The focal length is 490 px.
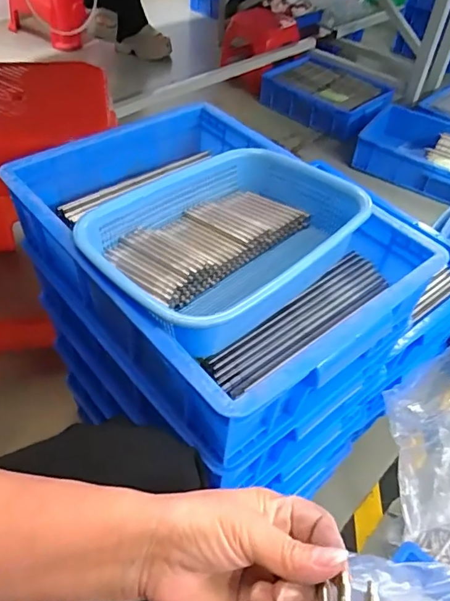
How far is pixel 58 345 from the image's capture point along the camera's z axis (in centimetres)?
75.6

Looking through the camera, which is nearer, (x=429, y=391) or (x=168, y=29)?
(x=429, y=391)

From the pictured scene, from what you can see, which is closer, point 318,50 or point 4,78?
point 4,78

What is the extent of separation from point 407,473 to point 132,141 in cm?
65.7

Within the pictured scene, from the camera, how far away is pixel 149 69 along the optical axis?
207.5 centimetres

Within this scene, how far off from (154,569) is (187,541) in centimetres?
2.6

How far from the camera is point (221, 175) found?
59.7 cm

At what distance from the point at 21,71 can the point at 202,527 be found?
0.806m

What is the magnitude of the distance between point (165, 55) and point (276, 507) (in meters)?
2.114

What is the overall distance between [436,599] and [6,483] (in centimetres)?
41.3

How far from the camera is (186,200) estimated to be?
57.5cm

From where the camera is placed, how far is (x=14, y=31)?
2037mm

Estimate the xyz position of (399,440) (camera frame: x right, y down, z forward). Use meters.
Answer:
(0.296, 0.237, 0.827)

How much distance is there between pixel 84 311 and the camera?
55.7 cm

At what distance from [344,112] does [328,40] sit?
0.652 meters

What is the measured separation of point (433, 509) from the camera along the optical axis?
30.84 inches

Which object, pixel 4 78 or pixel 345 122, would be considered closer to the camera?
pixel 4 78

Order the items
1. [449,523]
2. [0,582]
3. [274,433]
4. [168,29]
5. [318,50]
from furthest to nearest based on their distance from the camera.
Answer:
1. [168,29]
2. [318,50]
3. [449,523]
4. [274,433]
5. [0,582]

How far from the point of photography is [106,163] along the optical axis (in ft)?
2.036

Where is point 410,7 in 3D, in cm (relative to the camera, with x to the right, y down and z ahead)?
(82.3, -130.0, 215.2)

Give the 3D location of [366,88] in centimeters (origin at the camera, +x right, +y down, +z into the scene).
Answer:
(51.0, -76.3, 174.5)

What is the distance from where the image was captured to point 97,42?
189.3cm

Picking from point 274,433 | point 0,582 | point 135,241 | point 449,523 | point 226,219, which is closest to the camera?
point 0,582
